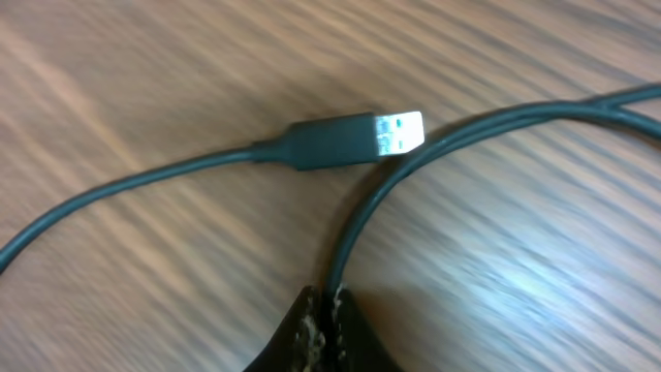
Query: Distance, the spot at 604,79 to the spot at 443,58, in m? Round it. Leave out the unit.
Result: 0.05
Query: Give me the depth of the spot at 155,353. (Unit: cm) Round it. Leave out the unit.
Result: 11
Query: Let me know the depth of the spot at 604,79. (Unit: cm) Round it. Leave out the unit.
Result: 10
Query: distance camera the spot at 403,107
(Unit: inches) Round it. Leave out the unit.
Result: 4
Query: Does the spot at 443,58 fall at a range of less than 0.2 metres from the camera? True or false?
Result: true
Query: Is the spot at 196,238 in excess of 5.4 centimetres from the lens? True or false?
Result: true
